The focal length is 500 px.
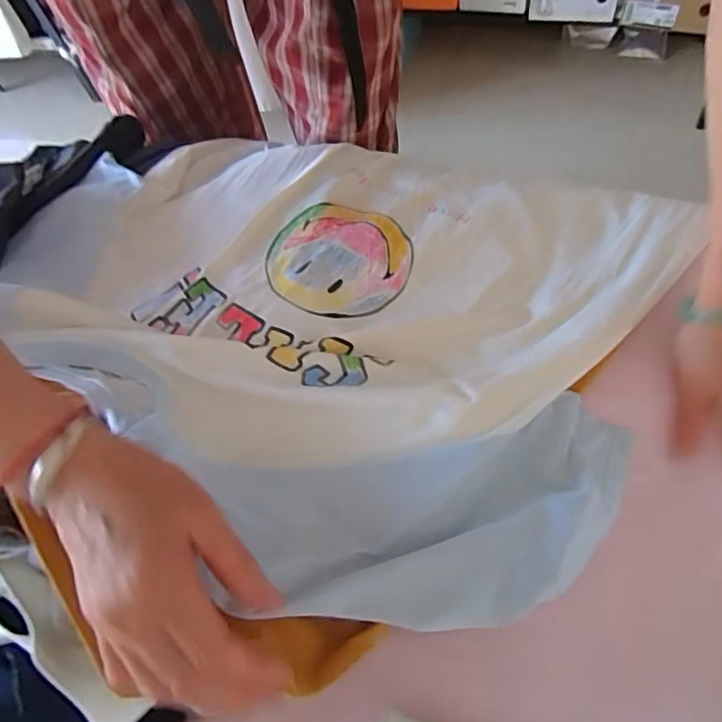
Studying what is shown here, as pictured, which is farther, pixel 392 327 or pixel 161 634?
pixel 392 327

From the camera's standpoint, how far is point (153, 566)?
0.23 meters

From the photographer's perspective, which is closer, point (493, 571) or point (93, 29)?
point (493, 571)

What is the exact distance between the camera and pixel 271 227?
0.49 m

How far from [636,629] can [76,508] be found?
1.127 ft

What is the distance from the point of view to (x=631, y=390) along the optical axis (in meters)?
0.40

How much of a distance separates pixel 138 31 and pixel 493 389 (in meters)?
0.53

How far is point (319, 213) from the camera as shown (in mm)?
492

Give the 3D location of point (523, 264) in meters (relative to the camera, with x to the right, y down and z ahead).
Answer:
(0.150, -0.087, 0.458)

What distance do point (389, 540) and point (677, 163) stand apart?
142.2cm

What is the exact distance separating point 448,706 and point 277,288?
13.54 inches

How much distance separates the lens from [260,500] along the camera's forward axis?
0.33 m

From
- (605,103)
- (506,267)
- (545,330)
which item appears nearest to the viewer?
(545,330)

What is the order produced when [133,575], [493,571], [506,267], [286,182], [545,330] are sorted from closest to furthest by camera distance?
[133,575] < [493,571] < [545,330] < [506,267] < [286,182]

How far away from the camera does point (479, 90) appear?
1.46 metres

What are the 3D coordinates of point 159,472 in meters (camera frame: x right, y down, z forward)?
(-0.099, 0.057, 0.258)

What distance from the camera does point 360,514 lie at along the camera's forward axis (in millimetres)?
330

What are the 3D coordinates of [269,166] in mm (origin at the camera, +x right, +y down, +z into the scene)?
(-92, -200, 559)

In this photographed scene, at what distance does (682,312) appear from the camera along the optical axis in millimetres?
384

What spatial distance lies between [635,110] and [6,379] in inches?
62.55

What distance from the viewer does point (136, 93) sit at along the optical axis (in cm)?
62.1

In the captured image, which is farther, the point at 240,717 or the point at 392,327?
the point at 392,327

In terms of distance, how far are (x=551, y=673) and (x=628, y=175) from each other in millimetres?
1425
